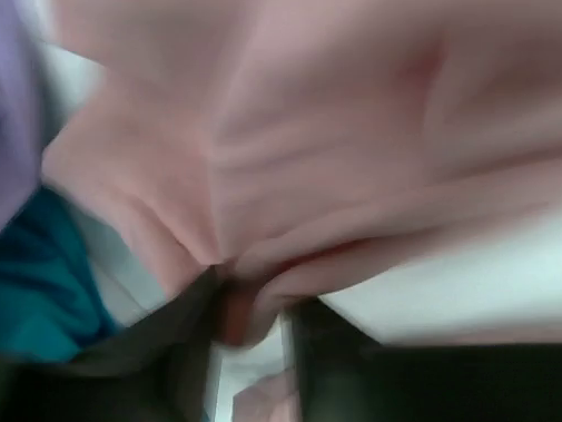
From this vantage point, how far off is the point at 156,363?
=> 6.8 centimeters
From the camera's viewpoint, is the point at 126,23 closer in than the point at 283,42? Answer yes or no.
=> no
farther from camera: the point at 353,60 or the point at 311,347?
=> the point at 353,60
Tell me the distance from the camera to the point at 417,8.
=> 12.4 centimeters
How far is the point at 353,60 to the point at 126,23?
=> 10.2 centimeters
